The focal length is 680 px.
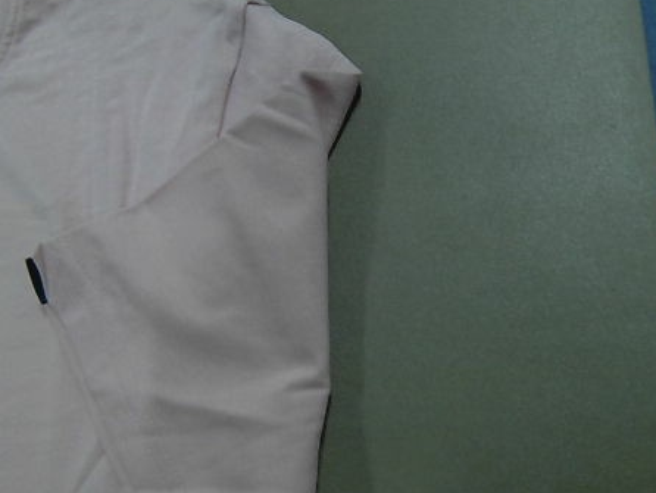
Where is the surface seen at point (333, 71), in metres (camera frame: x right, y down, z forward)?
(0.002, -0.071, 0.280)

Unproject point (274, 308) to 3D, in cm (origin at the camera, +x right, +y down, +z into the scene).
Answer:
(-1.9, 2.3, 24.8)

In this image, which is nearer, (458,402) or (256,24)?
(458,402)

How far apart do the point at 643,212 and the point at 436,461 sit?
11.3cm

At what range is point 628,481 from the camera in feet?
0.687

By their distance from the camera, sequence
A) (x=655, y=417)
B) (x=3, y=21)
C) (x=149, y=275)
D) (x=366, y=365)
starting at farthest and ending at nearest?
(x=3, y=21) → (x=149, y=275) → (x=366, y=365) → (x=655, y=417)

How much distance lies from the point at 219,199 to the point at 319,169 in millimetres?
40

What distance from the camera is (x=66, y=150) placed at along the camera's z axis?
302mm

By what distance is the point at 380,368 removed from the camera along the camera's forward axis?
0.241 metres

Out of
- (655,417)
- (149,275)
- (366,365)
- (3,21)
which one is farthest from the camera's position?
(3,21)

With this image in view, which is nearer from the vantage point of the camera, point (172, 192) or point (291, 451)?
point (291, 451)

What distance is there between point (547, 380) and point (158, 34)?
221 mm

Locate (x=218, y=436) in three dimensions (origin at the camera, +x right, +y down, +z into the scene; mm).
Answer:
(-39, 67, 240)

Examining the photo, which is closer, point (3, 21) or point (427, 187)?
point (427, 187)

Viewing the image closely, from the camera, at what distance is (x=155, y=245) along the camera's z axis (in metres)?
0.271

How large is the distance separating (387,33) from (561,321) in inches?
5.42

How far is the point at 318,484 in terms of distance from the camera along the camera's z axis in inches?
9.22

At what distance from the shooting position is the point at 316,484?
234 mm

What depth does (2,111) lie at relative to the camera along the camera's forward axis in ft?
1.044

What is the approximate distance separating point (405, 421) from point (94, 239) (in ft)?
0.474

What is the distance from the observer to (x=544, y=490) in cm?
21.5

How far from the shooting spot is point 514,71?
0.264 meters

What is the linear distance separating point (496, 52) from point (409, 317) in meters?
0.111
